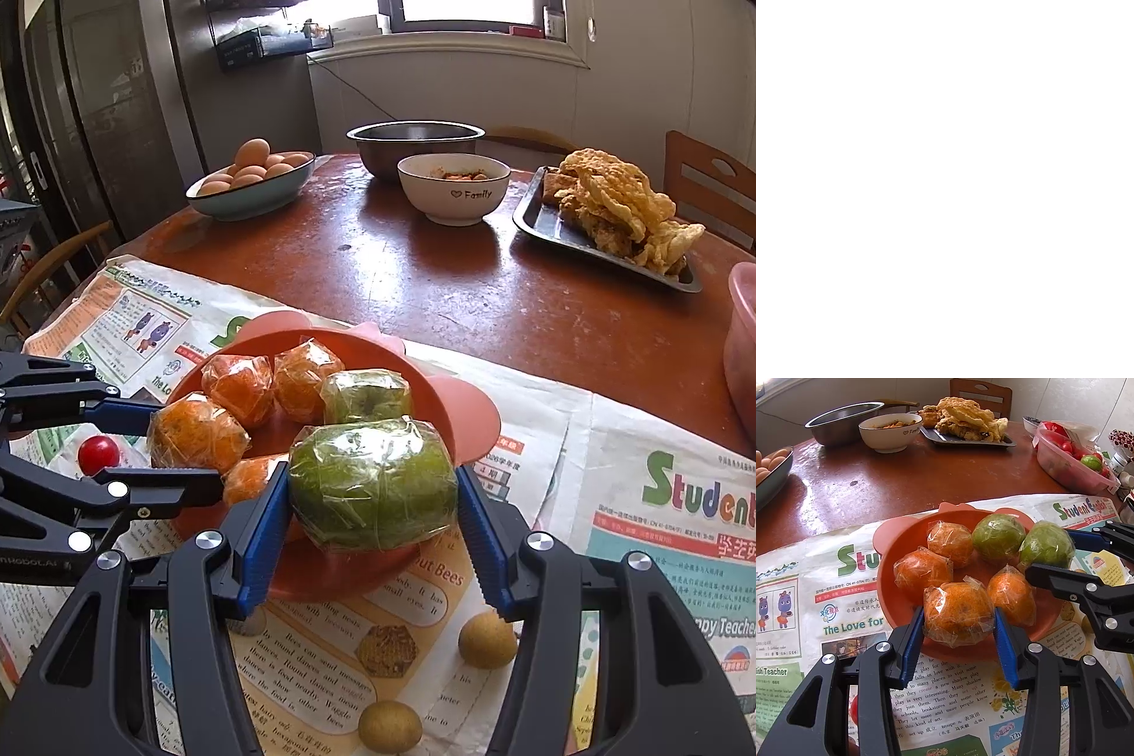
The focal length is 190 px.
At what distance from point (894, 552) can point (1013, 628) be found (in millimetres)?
102

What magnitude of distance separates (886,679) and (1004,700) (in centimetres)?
10.4

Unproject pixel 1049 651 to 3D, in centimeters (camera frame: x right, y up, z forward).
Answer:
(4.6, -3.8, 6.9)

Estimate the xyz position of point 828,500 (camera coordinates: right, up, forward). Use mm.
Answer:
(-158, 89, 208)

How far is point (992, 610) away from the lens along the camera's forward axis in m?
0.108

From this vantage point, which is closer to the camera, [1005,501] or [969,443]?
[1005,501]

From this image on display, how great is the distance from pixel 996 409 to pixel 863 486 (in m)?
1.101

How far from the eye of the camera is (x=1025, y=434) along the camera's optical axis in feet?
1.477

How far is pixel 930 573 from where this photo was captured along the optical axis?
4.85 inches

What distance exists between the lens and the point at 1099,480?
22.1 centimetres

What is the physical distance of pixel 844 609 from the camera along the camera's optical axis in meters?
0.137

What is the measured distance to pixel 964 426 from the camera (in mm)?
318

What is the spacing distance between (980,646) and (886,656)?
0.071 m

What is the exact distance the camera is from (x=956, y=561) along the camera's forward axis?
0.147 metres

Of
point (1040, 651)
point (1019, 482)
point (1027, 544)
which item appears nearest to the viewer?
point (1040, 651)

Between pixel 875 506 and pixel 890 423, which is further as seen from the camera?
pixel 890 423

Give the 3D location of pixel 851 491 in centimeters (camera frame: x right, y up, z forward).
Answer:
(-12.8, 10.2, 21.9)

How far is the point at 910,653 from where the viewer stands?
8.0cm

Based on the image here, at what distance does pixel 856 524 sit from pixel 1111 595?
0.761 ft

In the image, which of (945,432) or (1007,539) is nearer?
(1007,539)

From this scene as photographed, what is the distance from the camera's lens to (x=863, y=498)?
0.701 ft

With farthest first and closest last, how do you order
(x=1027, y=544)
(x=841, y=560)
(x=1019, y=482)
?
1. (x=1019, y=482)
2. (x=841, y=560)
3. (x=1027, y=544)

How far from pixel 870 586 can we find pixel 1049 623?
14.8 centimetres
